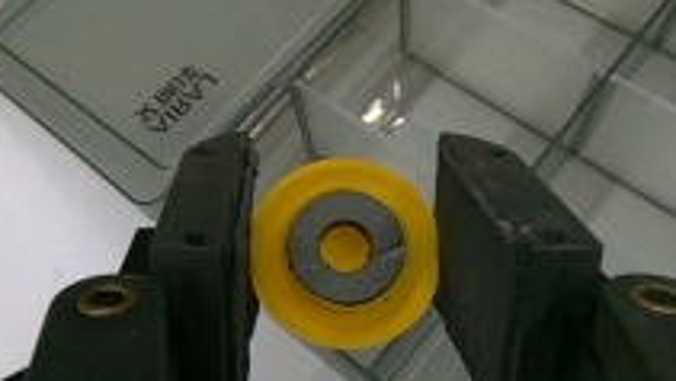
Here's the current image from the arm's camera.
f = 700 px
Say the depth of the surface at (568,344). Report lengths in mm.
Seen from the camera, the surface at (568,344) lies at a depth of 80 mm.
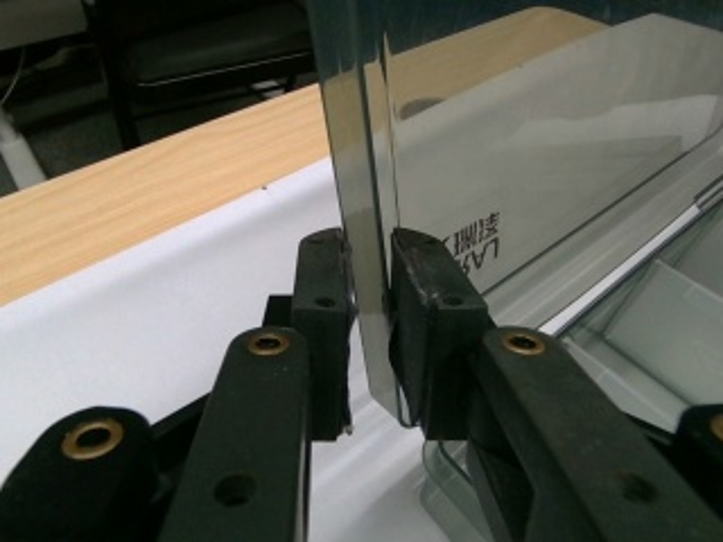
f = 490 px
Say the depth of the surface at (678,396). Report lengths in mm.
Seen from the camera, the surface at (678,396) lies at a depth of 173 mm.
